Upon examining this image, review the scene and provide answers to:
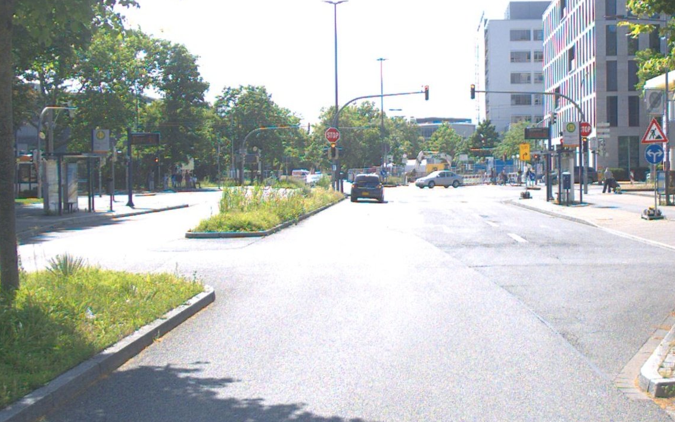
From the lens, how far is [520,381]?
23.1 ft

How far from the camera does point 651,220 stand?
2861 centimetres

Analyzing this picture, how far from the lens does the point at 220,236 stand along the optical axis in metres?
22.7

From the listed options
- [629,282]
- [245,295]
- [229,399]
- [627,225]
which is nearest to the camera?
[229,399]

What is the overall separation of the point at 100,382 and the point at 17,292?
2.23m

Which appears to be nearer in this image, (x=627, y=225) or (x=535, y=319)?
(x=535, y=319)

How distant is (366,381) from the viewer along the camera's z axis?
7.14m

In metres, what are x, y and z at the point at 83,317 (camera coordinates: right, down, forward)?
(-2.26, 0.90, 8.87)

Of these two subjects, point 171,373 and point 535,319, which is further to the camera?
point 535,319

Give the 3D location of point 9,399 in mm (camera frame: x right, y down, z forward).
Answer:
(-1968, 1081, 6072)

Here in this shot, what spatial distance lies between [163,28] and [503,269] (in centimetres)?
742

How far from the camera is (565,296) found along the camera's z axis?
12.1 m

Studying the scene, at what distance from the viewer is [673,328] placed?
29.9 feet

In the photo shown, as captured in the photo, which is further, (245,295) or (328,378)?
(245,295)

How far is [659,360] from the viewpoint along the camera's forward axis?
732cm

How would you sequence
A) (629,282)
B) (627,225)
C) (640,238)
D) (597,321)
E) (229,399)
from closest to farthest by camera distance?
1. (229,399)
2. (597,321)
3. (629,282)
4. (640,238)
5. (627,225)

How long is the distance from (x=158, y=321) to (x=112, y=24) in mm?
2874

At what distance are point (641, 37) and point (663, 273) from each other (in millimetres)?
6335

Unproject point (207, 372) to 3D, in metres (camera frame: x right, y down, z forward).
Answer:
(-0.98, 1.17, 7.49)

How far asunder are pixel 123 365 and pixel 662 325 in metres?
5.28

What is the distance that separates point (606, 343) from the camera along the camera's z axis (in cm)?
854

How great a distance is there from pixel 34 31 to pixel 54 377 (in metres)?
4.22

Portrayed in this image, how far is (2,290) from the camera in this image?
9257 mm
